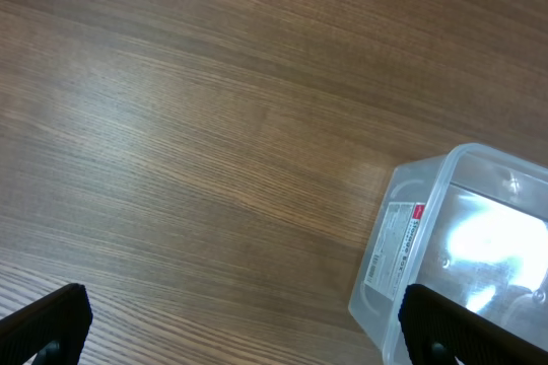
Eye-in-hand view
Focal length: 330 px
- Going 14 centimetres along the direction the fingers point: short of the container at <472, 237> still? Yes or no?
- Yes
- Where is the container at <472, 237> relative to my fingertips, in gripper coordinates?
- Right by 24.0 centimetres, then down by 13.4 centimetres, then forward by 21.9 centimetres
